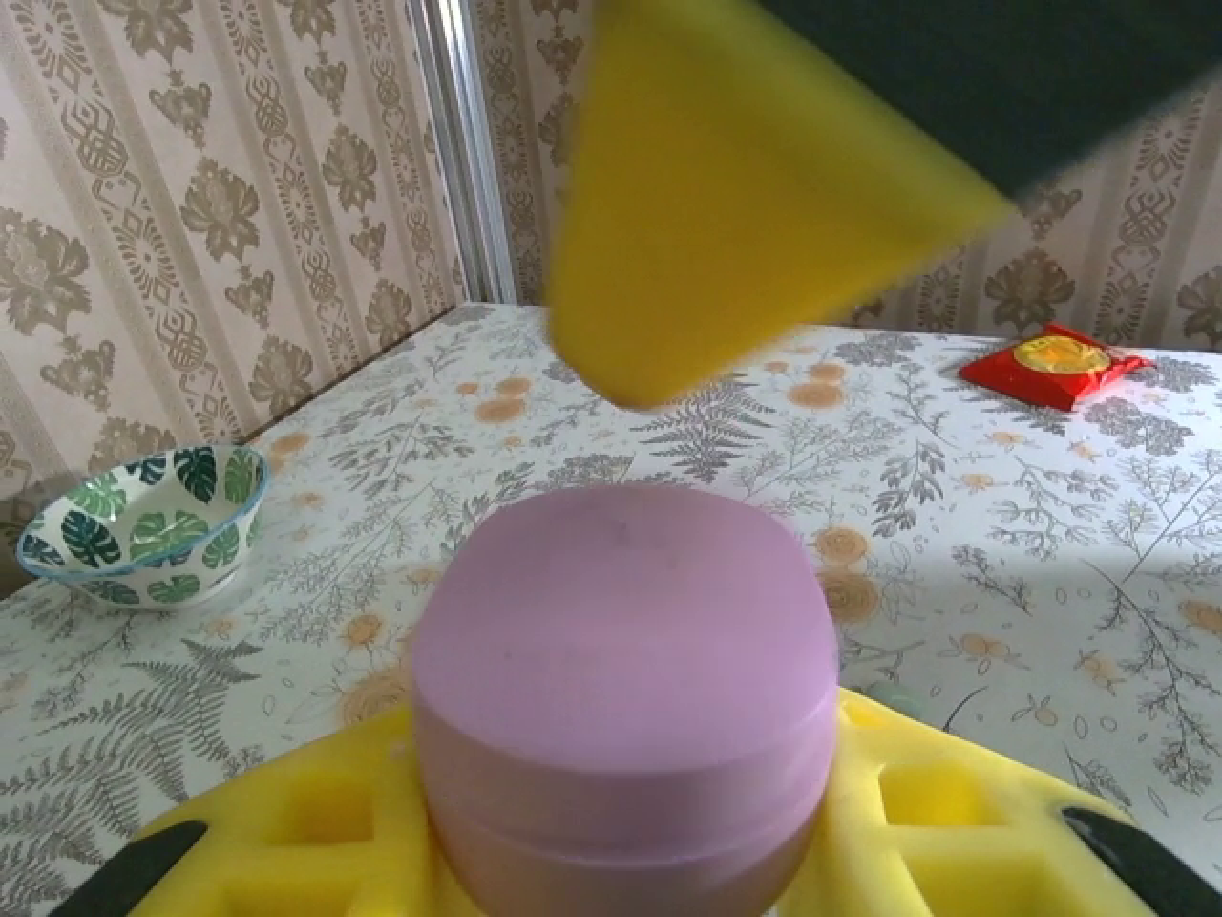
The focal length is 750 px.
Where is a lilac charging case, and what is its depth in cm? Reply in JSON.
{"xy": [621, 667], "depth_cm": 5.8}
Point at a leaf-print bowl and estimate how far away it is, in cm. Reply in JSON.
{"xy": [155, 533], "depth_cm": 44.3}
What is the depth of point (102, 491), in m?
0.429
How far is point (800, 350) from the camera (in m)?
0.621
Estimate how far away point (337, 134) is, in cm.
63.4
